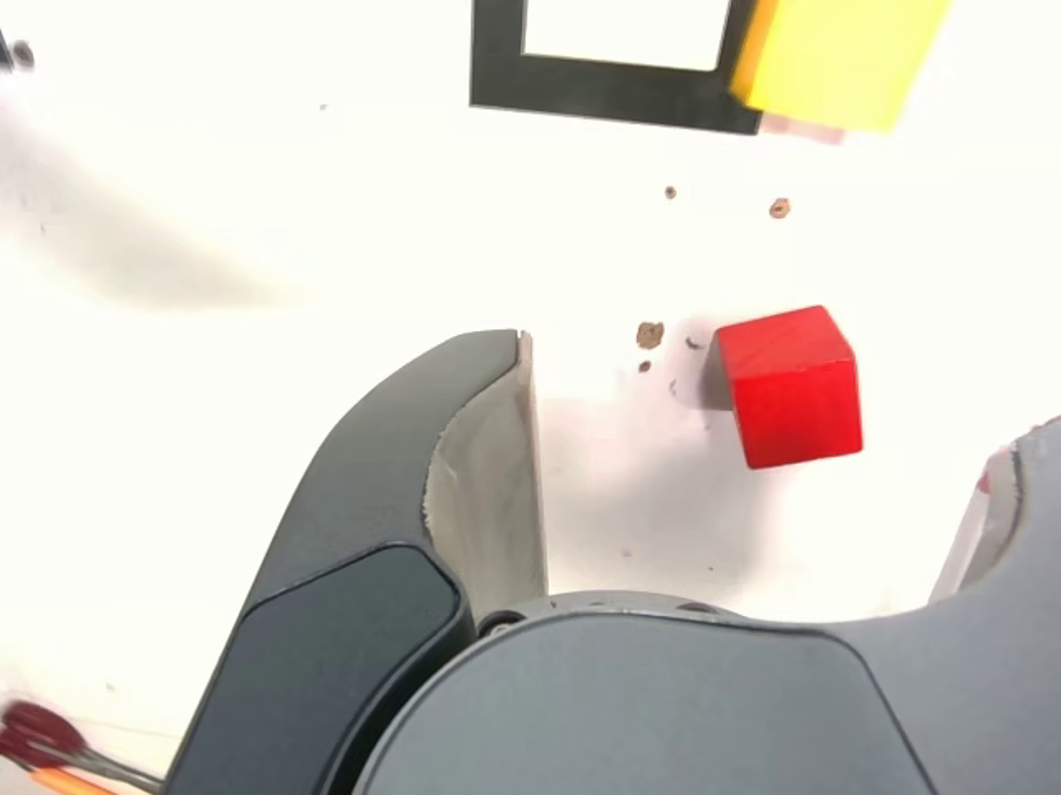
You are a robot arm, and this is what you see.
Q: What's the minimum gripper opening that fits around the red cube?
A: Around 0.039 m, I'd say.
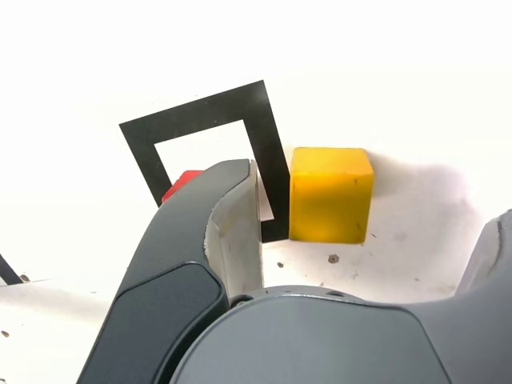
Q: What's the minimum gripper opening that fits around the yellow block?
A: Around 0.038 m, I'd say.
